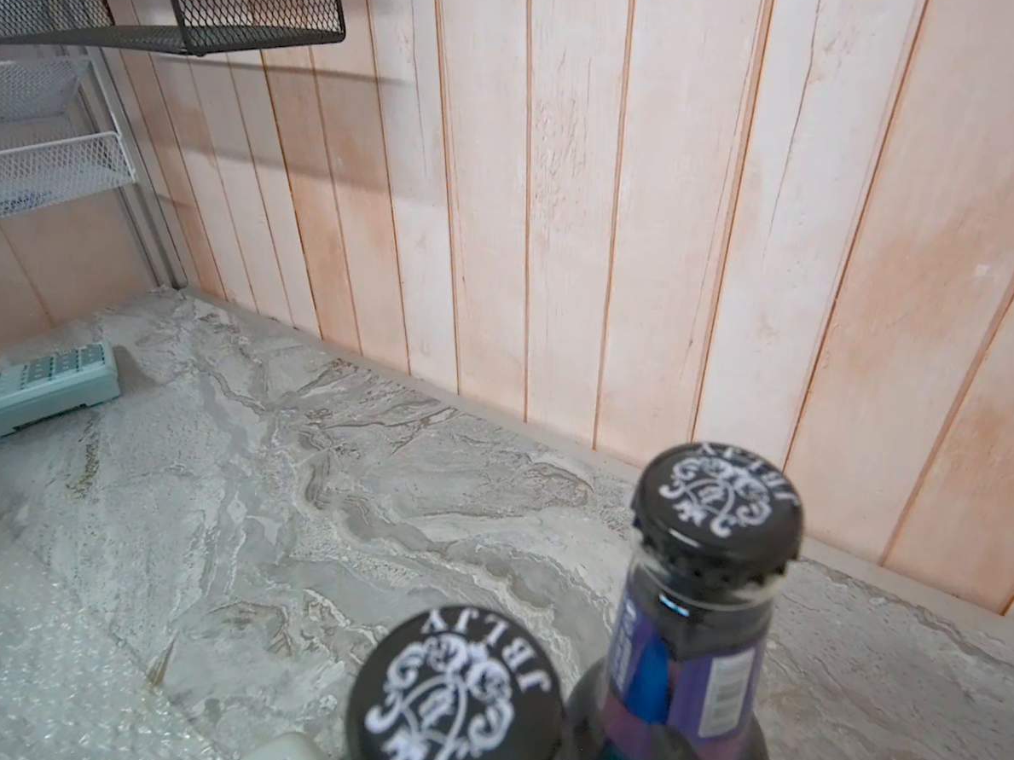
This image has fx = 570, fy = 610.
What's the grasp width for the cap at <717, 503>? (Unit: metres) 0.027 metres
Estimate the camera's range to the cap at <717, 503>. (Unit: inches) 3.8 inches
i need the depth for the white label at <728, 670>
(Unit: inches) 4.1 inches
